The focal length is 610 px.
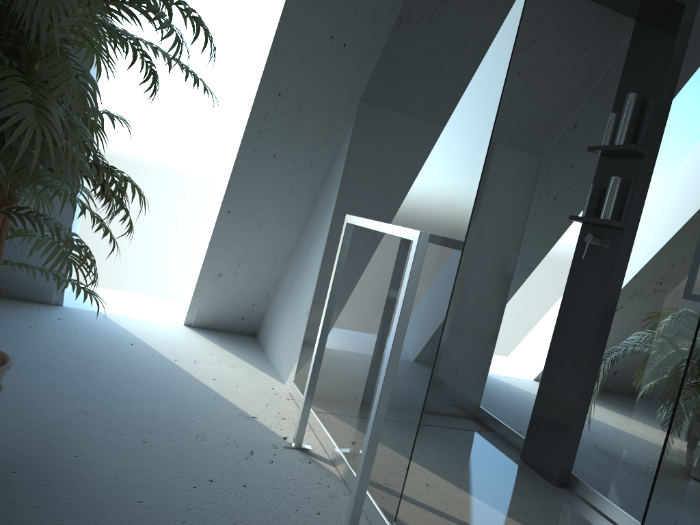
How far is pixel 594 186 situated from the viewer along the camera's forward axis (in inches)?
98.3

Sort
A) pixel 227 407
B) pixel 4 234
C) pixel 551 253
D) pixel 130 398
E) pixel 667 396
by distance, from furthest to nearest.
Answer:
pixel 551 253 → pixel 227 407 → pixel 130 398 → pixel 667 396 → pixel 4 234

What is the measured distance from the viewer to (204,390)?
2.56 m

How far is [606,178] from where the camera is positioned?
250 centimetres

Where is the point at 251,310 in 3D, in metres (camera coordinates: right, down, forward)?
(-0.58, 0.28, 3.58)

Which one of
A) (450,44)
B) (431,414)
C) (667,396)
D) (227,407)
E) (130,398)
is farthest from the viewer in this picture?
(431,414)

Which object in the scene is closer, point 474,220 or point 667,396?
point 667,396

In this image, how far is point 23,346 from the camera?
2572mm

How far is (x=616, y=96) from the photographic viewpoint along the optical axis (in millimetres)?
2534

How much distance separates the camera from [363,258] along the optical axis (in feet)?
7.42

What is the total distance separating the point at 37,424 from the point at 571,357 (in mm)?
1977

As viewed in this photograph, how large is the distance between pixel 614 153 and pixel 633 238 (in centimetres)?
36

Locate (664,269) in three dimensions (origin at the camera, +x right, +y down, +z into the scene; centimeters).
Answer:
(115, 3, 221)

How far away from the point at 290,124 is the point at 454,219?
1.32 meters

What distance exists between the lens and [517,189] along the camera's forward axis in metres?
3.02

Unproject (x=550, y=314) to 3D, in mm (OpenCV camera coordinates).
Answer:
(909, 237, 2748)

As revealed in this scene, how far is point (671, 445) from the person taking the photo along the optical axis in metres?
1.20

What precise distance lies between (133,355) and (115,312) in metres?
0.81

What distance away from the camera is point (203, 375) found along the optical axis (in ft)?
9.05

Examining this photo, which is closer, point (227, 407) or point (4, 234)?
point (4, 234)

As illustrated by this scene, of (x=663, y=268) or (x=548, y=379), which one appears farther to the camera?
(x=548, y=379)

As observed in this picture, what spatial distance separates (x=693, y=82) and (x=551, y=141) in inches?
30.6

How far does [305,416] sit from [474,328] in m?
1.20
